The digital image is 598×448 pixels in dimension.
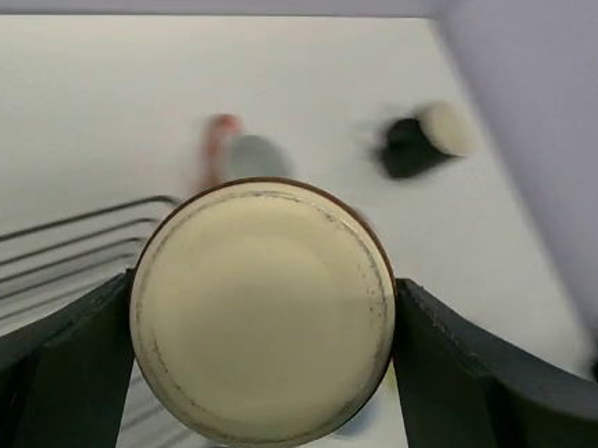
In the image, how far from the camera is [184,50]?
0.636m

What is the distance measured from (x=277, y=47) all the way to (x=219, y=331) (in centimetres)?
65.3

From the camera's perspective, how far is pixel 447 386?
99mm

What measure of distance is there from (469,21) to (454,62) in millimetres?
77

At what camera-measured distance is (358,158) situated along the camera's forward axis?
0.743m

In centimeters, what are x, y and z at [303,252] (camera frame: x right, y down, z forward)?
(0.1, 0.7, 13.1)

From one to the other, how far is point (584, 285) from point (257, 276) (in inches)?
37.80

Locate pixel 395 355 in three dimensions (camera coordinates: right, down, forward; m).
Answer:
(0.025, 0.035, 0.143)

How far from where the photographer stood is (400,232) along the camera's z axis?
29.18 inches

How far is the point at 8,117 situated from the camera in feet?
1.612

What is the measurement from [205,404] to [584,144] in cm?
91.8

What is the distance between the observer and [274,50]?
723 mm

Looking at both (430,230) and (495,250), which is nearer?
(430,230)

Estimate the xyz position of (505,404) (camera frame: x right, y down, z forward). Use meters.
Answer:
(0.028, 0.025, 0.074)

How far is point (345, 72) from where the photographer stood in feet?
2.601

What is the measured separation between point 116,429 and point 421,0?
920mm

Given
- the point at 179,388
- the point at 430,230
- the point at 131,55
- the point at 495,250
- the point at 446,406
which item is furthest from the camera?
the point at 495,250

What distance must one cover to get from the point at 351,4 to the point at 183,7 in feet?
0.940

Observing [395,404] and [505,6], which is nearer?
[395,404]

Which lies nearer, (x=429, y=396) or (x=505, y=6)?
(x=429, y=396)

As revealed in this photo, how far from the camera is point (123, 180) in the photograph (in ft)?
1.757

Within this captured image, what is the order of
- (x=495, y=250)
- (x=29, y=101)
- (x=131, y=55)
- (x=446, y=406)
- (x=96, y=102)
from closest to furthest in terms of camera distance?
(x=446, y=406) → (x=29, y=101) → (x=96, y=102) → (x=131, y=55) → (x=495, y=250)

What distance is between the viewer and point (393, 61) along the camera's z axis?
0.872 metres
